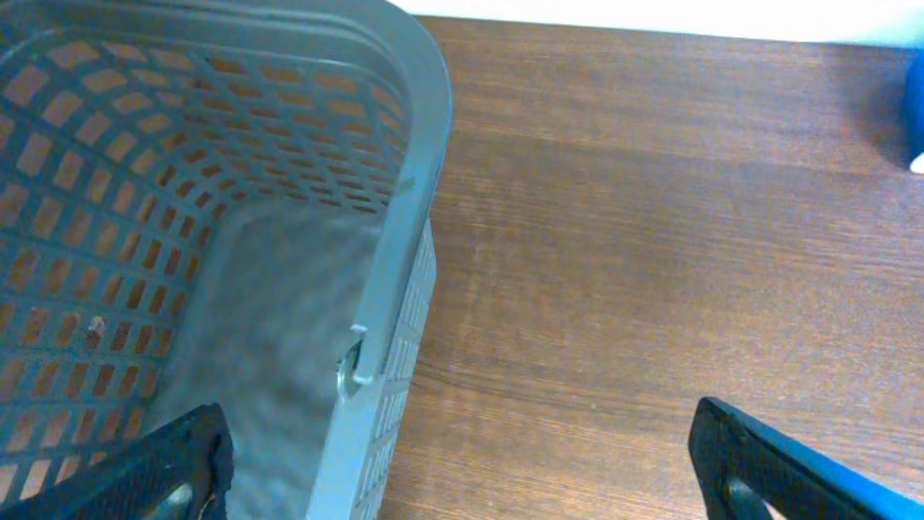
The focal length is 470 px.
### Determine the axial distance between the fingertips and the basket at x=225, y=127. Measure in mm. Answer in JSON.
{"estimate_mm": 289}

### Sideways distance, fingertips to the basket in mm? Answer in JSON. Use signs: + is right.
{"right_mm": -179}

